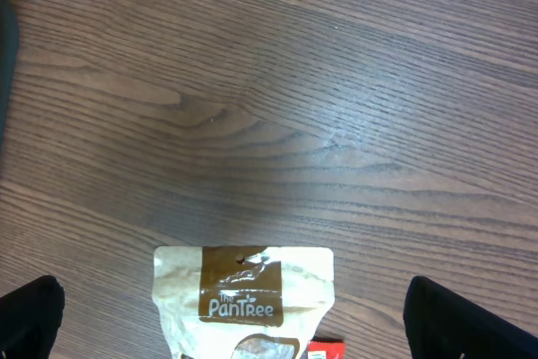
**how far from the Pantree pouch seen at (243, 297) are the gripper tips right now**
18.9 centimeters.

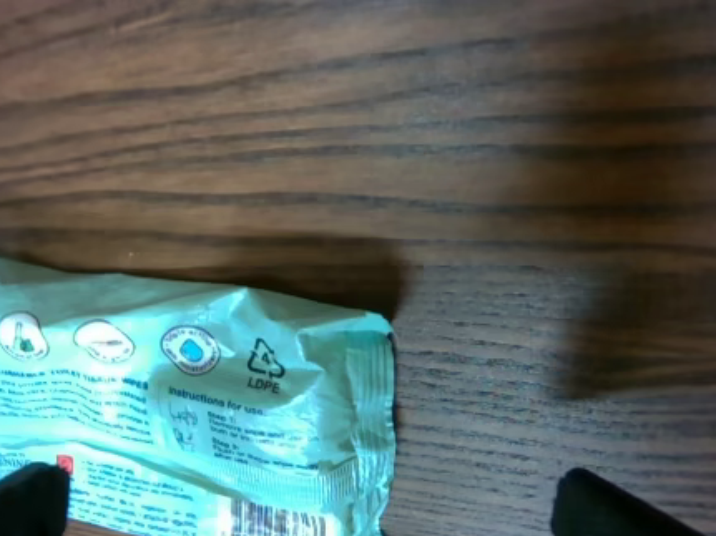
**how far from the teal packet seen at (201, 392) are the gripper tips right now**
3.4 centimeters.

